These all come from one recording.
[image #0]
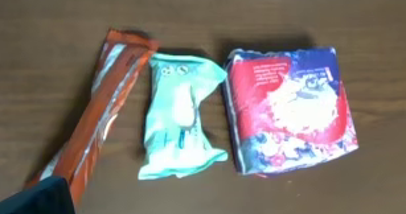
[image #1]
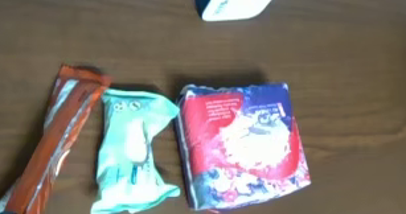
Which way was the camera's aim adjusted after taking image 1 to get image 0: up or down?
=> down
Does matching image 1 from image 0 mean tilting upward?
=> yes
